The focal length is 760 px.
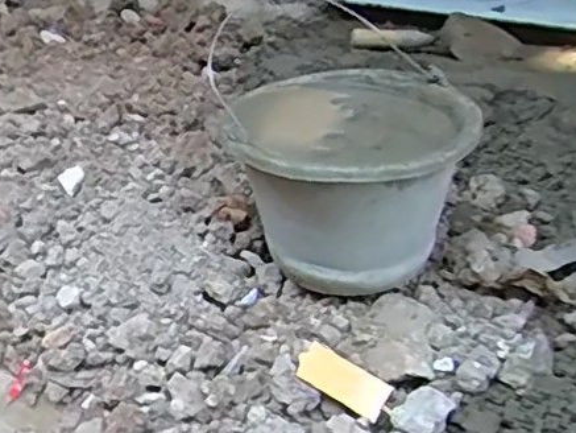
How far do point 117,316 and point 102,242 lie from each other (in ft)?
0.310

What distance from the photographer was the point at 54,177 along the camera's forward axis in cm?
86.2

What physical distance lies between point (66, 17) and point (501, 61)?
838mm

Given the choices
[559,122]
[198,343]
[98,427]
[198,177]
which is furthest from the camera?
[559,122]

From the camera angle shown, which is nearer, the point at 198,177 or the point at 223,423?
the point at 223,423

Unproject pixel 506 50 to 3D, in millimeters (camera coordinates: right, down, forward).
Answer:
(378, -286, 1325)

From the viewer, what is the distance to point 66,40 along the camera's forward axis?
138.5 cm

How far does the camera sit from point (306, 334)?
670mm

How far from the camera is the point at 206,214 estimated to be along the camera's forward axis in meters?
0.782

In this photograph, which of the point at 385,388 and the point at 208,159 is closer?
the point at 385,388

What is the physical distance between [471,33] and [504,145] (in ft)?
1.142

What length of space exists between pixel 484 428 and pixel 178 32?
1020 mm

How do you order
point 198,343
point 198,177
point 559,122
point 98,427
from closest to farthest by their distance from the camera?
point 98,427
point 198,343
point 198,177
point 559,122

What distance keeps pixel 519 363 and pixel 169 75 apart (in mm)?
788

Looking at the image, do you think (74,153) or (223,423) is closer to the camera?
(223,423)

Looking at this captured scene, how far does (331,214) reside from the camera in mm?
636

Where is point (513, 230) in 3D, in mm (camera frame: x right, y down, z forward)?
(245, 15, 834)

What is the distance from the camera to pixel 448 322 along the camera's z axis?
684 millimetres

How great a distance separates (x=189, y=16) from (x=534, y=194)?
0.820 m

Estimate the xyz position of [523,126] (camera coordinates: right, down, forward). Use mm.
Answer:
(332, -127, 1077)

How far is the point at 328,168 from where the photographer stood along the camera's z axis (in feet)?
1.950

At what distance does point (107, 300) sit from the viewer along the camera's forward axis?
2.303 feet

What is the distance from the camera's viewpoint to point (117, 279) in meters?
0.719
